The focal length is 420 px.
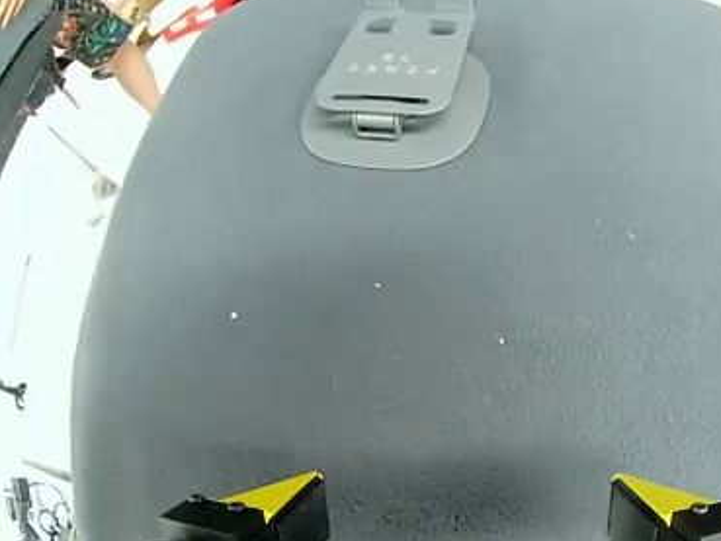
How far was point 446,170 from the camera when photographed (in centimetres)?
15.9

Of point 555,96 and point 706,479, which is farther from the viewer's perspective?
point 555,96

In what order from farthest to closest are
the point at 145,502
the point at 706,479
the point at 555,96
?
the point at 555,96, the point at 145,502, the point at 706,479

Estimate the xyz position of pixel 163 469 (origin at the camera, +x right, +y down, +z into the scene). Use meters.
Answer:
(-0.087, 0.075, 0.143)

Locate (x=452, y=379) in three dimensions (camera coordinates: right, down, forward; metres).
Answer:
(0.030, 0.036, 0.130)

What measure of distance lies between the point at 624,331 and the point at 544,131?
91 mm

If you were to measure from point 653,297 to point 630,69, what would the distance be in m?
0.13

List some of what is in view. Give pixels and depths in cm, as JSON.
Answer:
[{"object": "dark grey metal phone stand", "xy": [399, 81], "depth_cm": 16.2}]

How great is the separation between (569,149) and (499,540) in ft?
0.50

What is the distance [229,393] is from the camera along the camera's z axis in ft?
0.48

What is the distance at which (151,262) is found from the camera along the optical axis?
0.18 m

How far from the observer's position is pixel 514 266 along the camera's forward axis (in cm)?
13.9

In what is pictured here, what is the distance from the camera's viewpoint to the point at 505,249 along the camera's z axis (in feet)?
0.47

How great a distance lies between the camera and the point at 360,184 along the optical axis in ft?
0.54

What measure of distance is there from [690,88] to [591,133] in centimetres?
8.2

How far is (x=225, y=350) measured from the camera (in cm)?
15.3

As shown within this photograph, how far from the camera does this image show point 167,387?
0.506ft

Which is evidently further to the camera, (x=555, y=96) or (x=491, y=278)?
(x=555, y=96)
